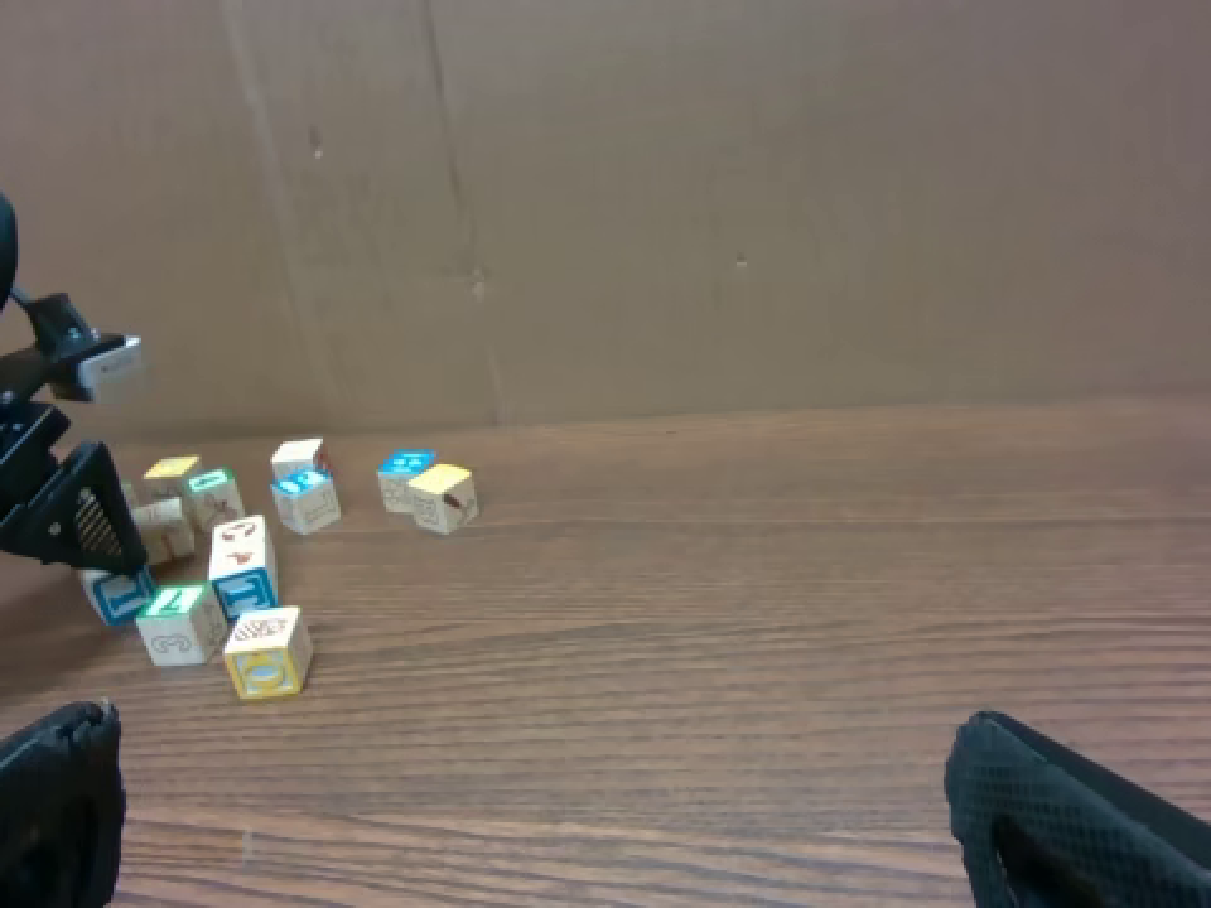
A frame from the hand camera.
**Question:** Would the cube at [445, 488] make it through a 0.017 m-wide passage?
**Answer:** nope

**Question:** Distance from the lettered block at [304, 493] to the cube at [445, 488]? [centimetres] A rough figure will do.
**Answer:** The lettered block at [304, 493] lies at a distance from the cube at [445, 488] of about 10 cm.

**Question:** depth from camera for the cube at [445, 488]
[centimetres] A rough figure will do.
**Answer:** The cube at [445, 488] lies at roughly 50 cm from the camera.

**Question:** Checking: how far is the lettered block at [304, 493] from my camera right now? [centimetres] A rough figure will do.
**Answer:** Relative to the camera, the lettered block at [304, 493] sits at a depth of 52 cm.

